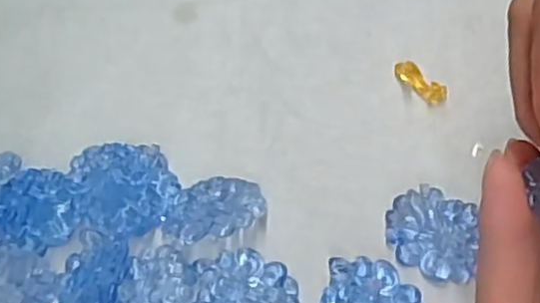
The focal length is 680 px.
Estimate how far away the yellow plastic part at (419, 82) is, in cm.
26.5
